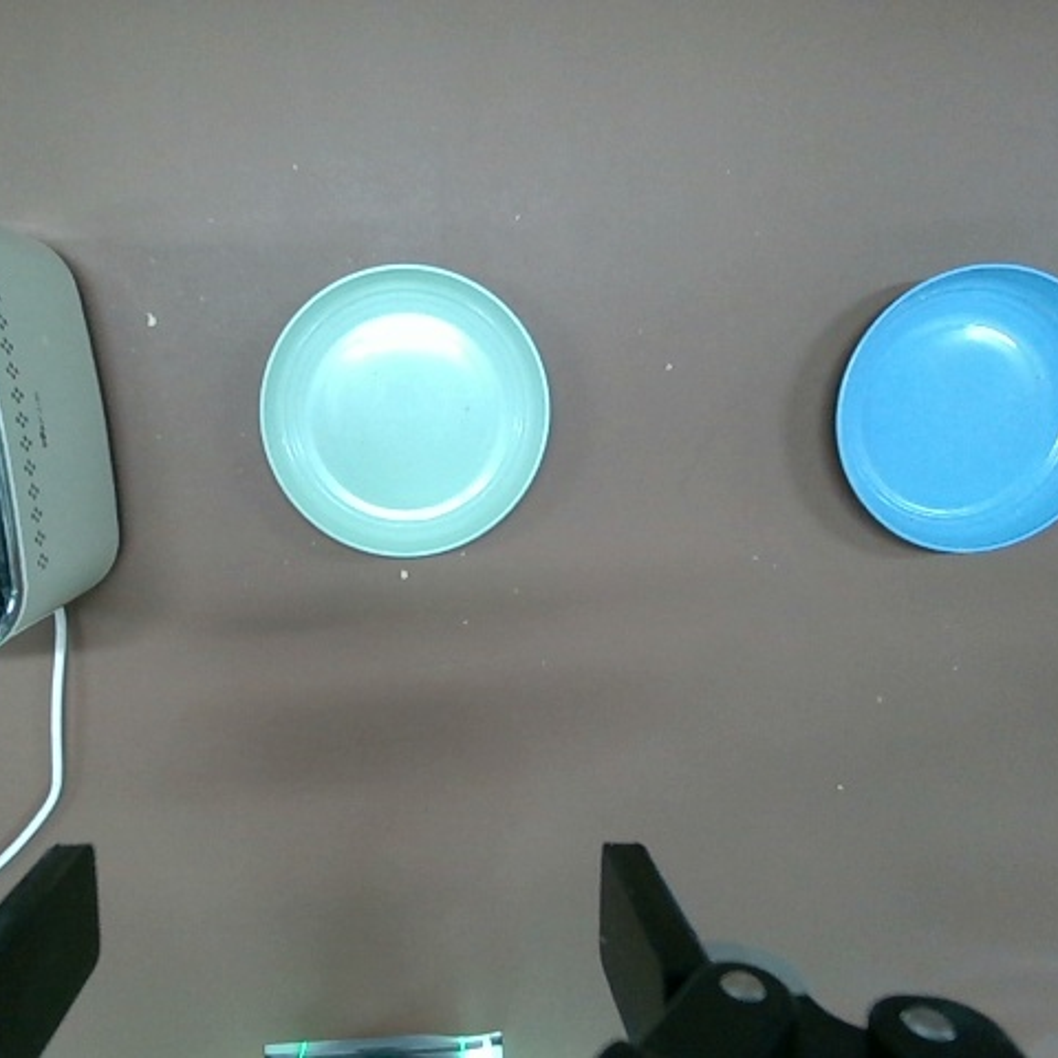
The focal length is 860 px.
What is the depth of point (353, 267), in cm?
59.3
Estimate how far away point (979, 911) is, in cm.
68.0
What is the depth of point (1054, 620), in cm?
63.7
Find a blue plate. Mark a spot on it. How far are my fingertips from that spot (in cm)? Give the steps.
Where the fingertips would meet: pixel (353, 861), depth ≈ 16.4 cm
Blue plate: pixel (968, 428), depth ≈ 60.5 cm
Forward = object depth − fingertip depth = 60.5 − 16.4 = 44.1 cm
Right of the fingertips ≈ 41.2 cm
Down from the fingertips ≈ -14.1 cm
Straight-line distance = √(forward² + right² + down²) = √(44.1² + 41.2² + (-14.1)²) = 62.0 cm
